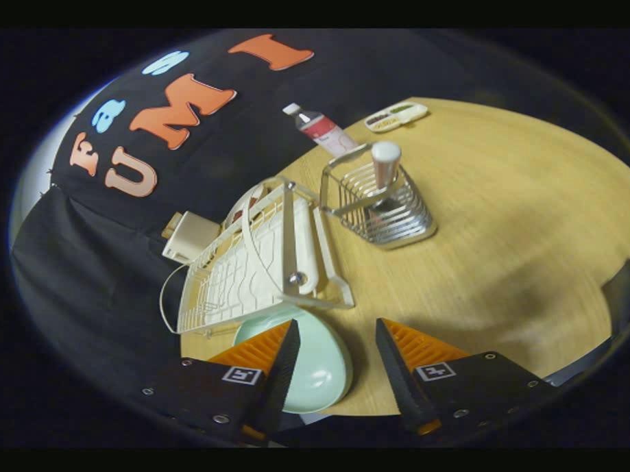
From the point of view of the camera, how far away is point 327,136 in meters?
0.38

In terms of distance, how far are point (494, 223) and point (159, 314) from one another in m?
1.35

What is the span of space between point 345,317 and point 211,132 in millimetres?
690

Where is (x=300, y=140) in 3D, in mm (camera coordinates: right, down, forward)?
(-46, -331, 619)

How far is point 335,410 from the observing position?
0.557 ft

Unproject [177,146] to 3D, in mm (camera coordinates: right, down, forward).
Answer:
(-459, -348, 590)

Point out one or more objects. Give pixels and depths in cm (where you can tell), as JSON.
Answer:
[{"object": "spoon", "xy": [386, 166]}, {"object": "white dish rack", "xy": [253, 266]}, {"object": "bottle", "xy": [322, 129], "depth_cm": 36.8}, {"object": "metal wire basket", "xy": [382, 196]}, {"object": "pale green plate", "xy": [315, 365]}, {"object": "wooden table", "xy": [500, 217], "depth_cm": 15.9}]

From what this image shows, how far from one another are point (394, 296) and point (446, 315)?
0.06 m

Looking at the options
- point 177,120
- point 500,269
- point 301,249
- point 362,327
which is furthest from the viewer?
point 177,120

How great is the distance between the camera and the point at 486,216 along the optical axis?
6.66 inches

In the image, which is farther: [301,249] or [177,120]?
[177,120]

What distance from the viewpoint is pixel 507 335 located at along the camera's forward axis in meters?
0.11

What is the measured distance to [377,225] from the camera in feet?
0.74

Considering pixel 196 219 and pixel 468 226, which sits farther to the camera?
pixel 196 219

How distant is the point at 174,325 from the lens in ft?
3.14

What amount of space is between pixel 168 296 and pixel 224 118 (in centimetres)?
103.6

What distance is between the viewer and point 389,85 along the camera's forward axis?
0.47 metres

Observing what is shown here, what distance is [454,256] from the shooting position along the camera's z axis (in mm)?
176
